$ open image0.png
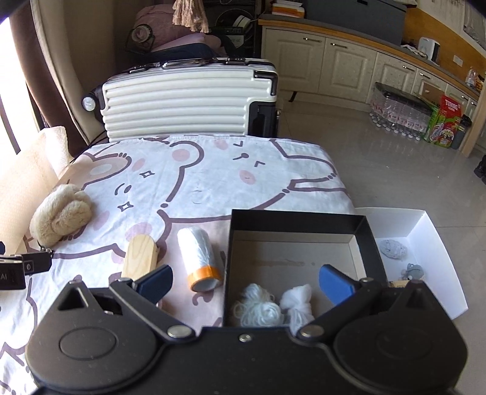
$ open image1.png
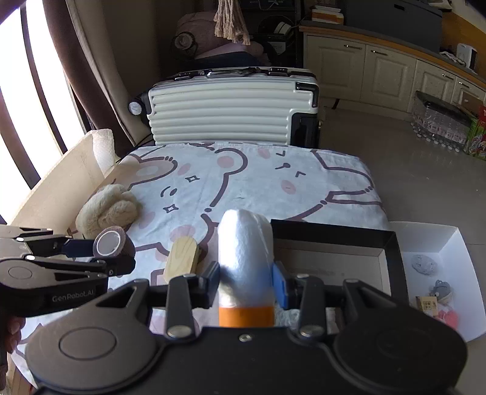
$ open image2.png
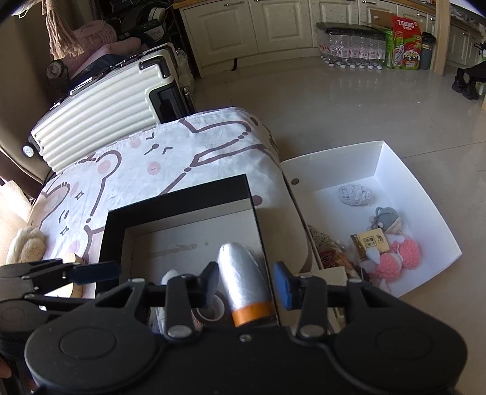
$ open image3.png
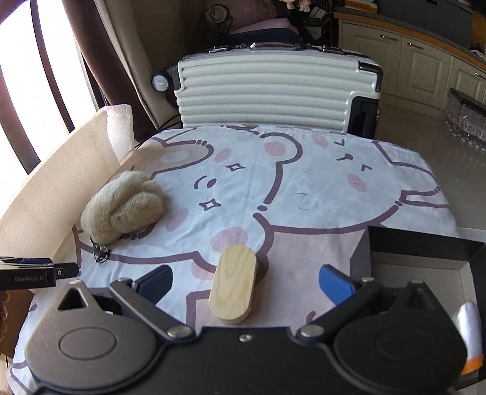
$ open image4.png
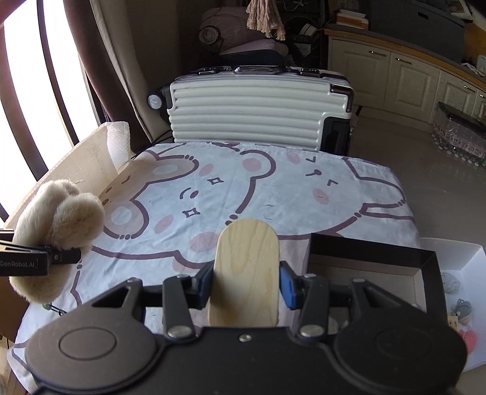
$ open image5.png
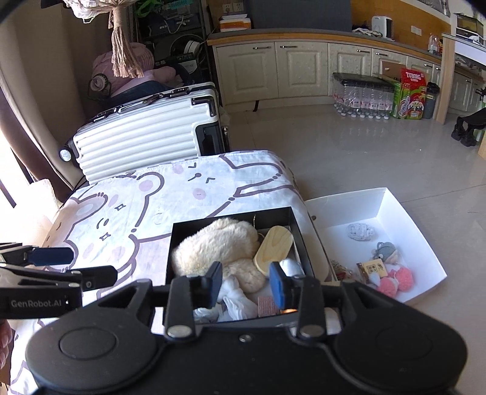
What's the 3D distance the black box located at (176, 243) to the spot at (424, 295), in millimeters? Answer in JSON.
{"value_mm": 516}
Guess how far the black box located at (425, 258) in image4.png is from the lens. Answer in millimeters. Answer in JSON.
{"value_mm": 255}
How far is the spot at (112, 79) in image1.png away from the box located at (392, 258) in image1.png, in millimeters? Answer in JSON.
{"value_mm": 772}
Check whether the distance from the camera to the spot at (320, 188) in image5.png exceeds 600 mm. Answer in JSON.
{"value": true}
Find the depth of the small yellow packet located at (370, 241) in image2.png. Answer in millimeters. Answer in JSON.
{"value_mm": 404}
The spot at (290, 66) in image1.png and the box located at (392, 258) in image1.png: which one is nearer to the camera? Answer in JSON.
{"value": "box located at (392, 258) in image1.png"}
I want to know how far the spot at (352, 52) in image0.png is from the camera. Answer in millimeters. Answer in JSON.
{"value_mm": 1017}
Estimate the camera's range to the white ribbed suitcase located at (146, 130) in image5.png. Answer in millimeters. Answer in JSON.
{"value_mm": 567}
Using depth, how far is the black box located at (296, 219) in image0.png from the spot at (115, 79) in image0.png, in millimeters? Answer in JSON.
{"value_mm": 579}
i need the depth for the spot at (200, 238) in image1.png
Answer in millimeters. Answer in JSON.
{"value_mm": 398}
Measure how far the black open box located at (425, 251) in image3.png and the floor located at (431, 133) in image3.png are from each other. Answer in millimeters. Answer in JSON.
{"value_mm": 1069}
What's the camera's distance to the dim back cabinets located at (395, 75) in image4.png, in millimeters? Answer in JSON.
{"value_mm": 930}
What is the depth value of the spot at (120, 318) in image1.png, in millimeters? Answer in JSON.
{"value_mm": 56}
